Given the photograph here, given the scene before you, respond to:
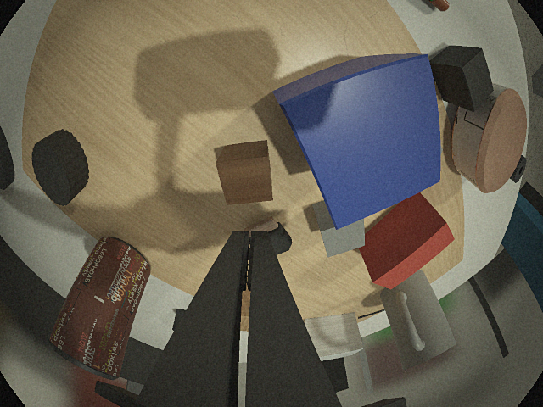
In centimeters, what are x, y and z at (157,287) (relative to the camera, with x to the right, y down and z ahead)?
(-14.0, 10.4, 20.1)

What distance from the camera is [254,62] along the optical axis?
7.8 cm

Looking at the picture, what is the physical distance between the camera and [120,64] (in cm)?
6.8

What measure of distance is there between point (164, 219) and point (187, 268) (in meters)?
0.062

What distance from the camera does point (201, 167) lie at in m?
0.111

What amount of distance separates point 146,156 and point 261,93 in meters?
0.078

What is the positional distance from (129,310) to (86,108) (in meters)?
0.156

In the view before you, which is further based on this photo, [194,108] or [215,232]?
[215,232]

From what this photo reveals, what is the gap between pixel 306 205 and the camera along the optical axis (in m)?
0.130

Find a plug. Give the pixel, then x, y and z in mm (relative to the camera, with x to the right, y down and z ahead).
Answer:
[275, 234], at (3, 21, 132)

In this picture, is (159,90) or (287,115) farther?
(159,90)

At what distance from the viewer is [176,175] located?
0.113m

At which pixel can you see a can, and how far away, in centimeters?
[102, 308], 9.5 centimeters

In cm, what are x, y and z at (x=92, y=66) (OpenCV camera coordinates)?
(-10.7, -8.2, 6.3)

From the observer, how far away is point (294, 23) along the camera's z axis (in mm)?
66

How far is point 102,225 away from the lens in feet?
0.448

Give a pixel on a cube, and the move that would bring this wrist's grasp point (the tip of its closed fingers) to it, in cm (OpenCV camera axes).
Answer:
(338, 236), offset (5.2, 0.2, 0.0)

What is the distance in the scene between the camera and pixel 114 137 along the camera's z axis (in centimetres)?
9.3

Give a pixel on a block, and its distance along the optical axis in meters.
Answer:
[245,172], 0.088 meters

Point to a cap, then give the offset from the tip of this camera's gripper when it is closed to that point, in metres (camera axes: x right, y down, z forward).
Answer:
(61, 166), offset (-0.125, -0.041, -0.036)

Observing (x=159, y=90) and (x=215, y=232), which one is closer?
(x=159, y=90)

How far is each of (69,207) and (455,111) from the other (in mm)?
338
